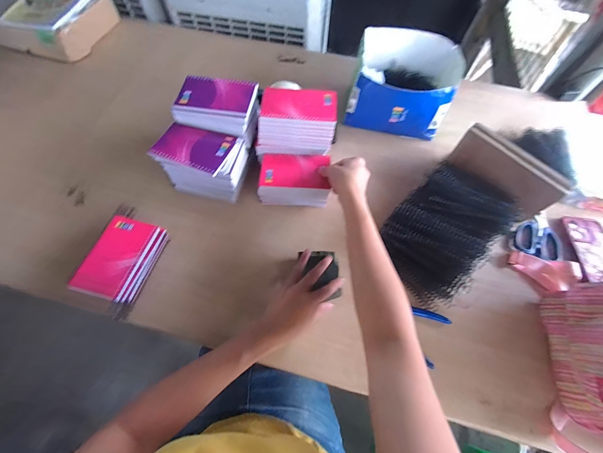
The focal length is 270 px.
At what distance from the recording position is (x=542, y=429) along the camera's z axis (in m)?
0.400

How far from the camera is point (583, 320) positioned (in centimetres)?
39.9

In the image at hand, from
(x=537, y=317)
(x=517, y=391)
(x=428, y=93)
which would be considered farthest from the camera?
(x=428, y=93)

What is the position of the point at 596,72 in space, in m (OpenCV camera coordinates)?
(0.782, -0.407, 0.718)

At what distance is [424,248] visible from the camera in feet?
1.534

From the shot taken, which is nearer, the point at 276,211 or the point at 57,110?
the point at 276,211

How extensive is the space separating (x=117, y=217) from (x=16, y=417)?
4.992 ft

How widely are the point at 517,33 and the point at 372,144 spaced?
76.17 inches

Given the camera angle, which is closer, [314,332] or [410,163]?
[314,332]

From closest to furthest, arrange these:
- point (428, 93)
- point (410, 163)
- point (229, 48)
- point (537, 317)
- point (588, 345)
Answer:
point (588, 345) < point (537, 317) < point (428, 93) < point (410, 163) < point (229, 48)

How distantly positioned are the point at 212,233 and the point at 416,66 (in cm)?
64.8

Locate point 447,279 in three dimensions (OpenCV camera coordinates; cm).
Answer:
(24.6, 8.9, 45.8)

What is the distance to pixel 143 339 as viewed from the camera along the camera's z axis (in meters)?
1.342

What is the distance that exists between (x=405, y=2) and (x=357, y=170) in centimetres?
236.4

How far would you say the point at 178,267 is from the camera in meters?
0.500

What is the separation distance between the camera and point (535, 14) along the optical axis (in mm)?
1705

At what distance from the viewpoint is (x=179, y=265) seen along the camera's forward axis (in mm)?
501

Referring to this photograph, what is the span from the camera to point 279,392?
560 millimetres

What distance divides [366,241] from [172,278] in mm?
354

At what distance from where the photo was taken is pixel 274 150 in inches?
20.34

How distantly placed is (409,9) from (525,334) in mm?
2484

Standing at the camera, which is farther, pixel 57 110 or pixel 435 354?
pixel 57 110

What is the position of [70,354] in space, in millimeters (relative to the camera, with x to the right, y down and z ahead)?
(-1158, 641, 1360)
